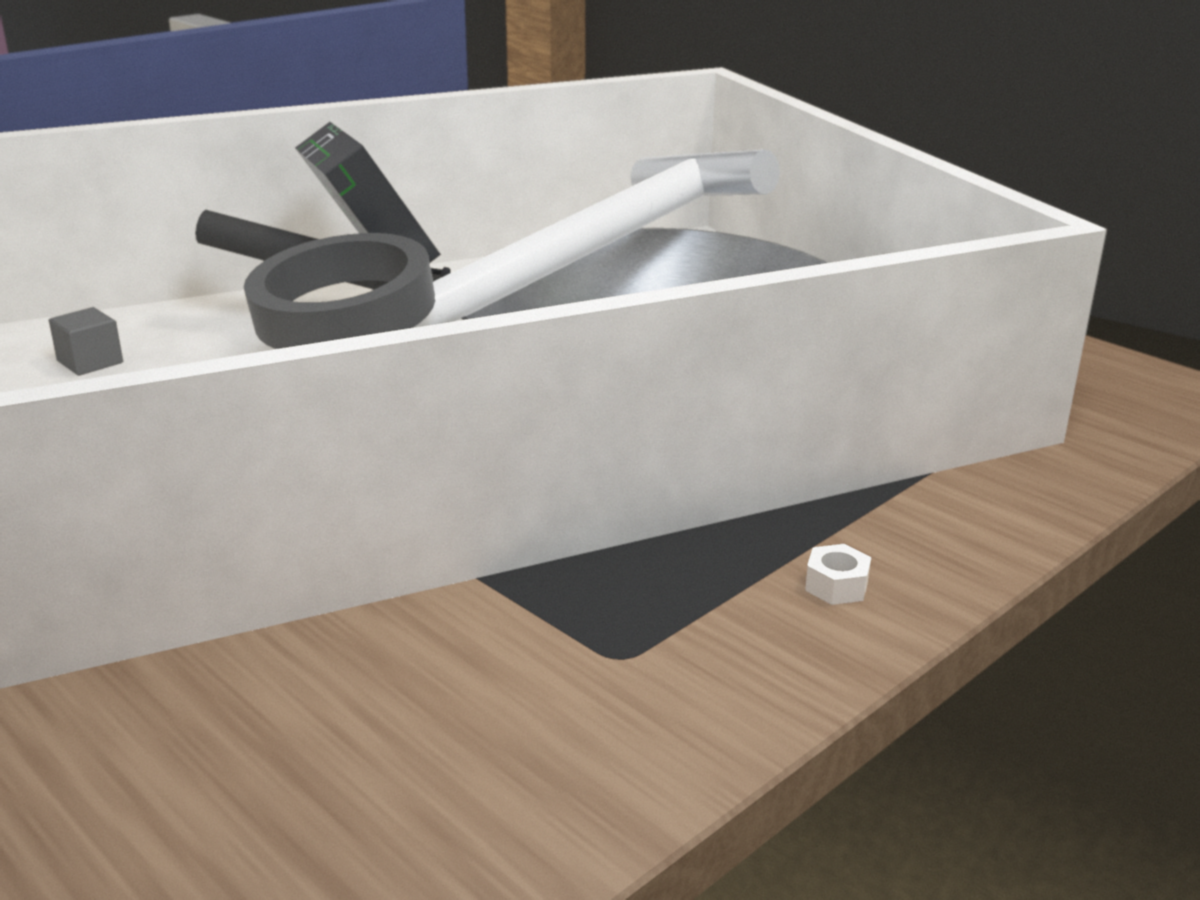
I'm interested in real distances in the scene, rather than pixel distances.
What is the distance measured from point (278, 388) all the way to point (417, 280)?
18.0 cm

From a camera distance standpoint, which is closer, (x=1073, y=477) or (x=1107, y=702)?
(x=1073, y=477)

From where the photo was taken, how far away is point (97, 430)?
486 millimetres

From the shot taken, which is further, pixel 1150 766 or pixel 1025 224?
pixel 1150 766

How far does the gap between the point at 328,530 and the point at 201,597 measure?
58 millimetres

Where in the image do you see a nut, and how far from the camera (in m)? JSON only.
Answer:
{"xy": [837, 574], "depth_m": 0.567}

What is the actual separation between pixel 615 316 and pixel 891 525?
0.588ft

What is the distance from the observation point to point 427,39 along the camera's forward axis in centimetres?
117.7

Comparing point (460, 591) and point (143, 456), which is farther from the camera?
point (460, 591)

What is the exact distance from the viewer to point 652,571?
59.2 cm

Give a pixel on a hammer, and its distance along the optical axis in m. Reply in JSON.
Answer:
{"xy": [603, 225], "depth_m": 0.779}

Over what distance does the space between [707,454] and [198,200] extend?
1.393 feet

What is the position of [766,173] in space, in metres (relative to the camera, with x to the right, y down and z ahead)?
(0.102, -0.170, 0.801)

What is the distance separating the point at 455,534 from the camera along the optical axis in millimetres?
572

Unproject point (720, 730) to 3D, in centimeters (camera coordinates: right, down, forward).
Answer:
(4.6, 10.7, 49.7)

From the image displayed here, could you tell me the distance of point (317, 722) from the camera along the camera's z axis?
19.66 inches

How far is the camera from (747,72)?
10.629ft

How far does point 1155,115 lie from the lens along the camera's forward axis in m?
2.733

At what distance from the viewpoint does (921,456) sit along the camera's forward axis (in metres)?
0.667
